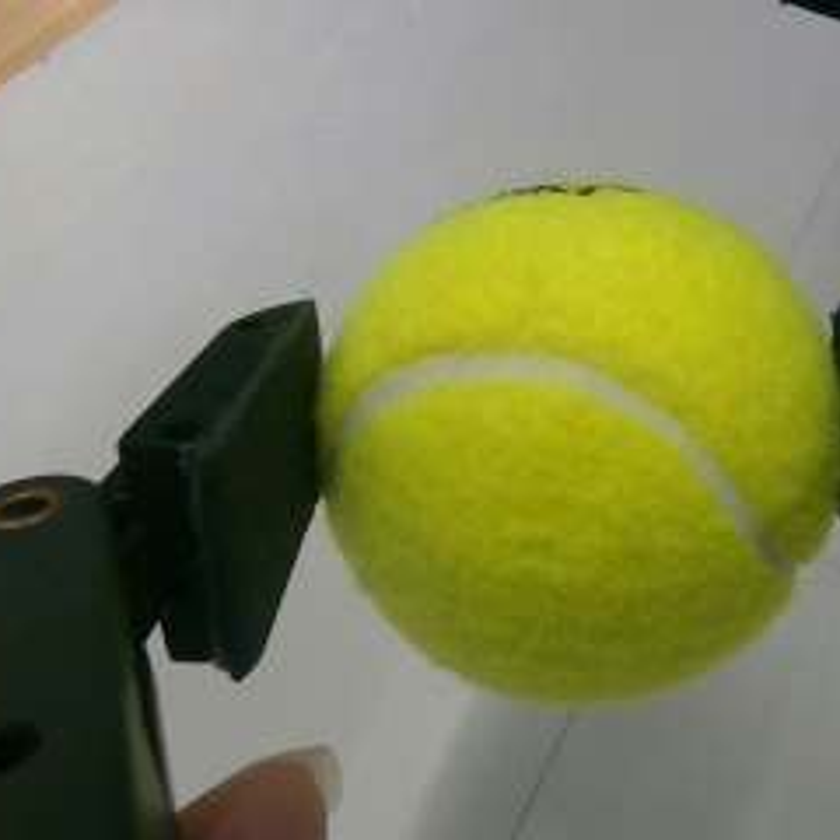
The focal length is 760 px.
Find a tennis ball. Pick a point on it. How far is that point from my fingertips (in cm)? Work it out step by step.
Where the fingertips would meet: pixel (558, 387), depth ≈ 10.8 cm
Tennis ball: pixel (582, 411), depth ≈ 6.5 cm
Ahead = object depth − fingertip depth = 6.5 − 10.8 = -4.3 cm
Right of the fingertips ≈ 0.0 cm
Down from the fingertips ≈ 0.4 cm
Total distance = √(ahead² + right² + down²) = √((-4.3)² + 0.0² + 0.4²) = 4.3 cm
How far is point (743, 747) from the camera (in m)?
0.184
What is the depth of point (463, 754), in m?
0.181
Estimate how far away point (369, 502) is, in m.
0.074
